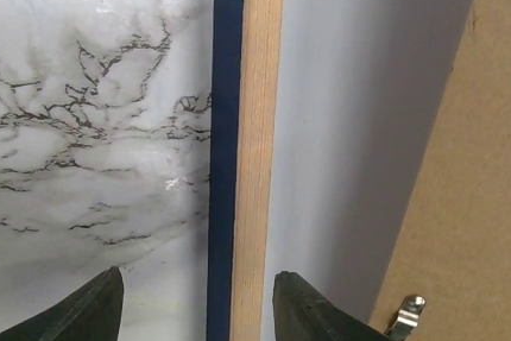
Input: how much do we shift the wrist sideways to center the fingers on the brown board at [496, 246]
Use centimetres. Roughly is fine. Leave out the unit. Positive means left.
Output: -10
